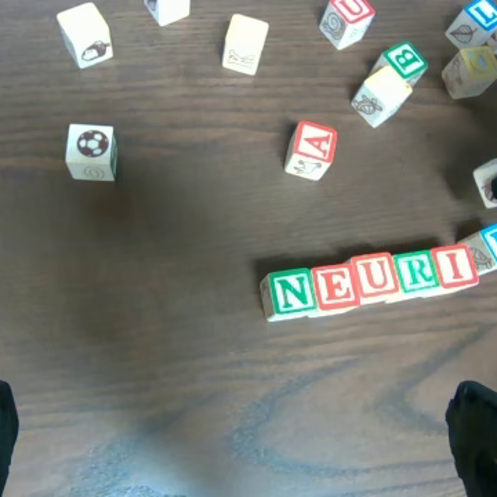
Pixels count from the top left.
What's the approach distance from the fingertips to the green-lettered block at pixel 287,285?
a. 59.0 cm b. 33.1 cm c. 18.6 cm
c. 18.6 cm
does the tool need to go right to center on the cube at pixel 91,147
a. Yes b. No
b. No
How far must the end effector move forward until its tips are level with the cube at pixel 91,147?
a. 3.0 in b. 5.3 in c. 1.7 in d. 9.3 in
d. 9.3 in
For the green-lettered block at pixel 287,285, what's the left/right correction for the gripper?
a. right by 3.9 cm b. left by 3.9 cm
a. right by 3.9 cm
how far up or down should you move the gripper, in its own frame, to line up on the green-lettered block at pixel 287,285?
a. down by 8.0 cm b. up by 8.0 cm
a. down by 8.0 cm
